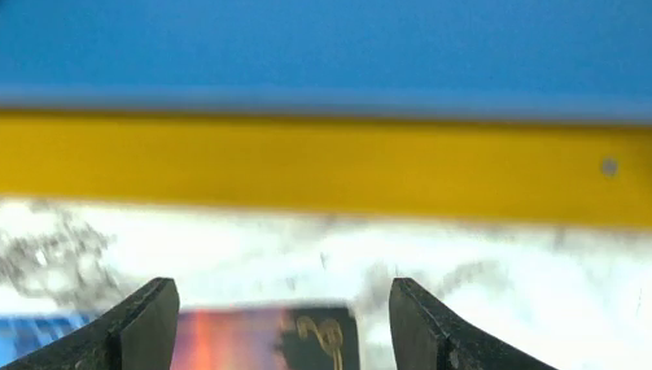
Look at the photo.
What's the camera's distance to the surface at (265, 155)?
35.6 centimetres
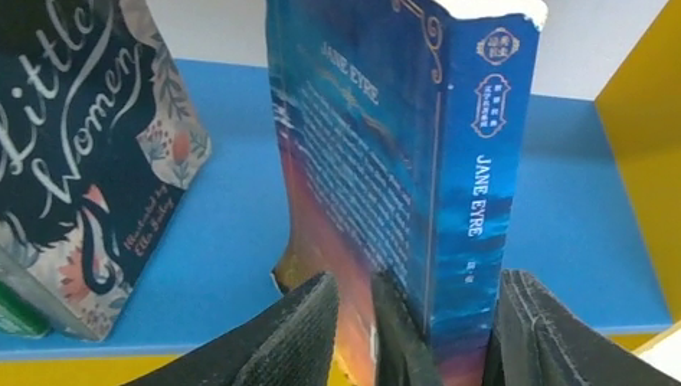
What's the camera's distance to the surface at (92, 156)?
30.1 centimetres
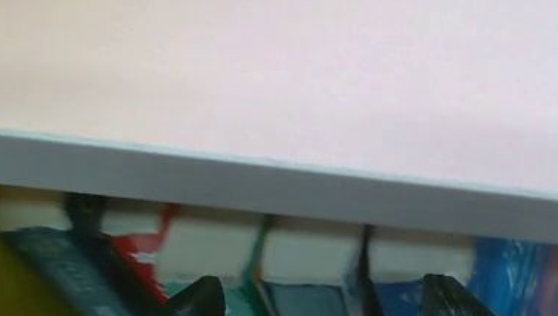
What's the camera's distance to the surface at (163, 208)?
16.5 centimetres
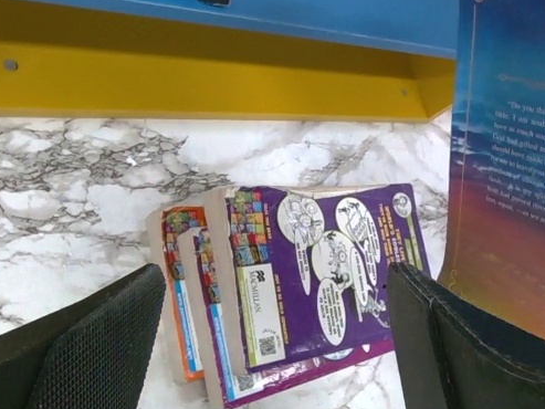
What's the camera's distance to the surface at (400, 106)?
58.3 centimetres
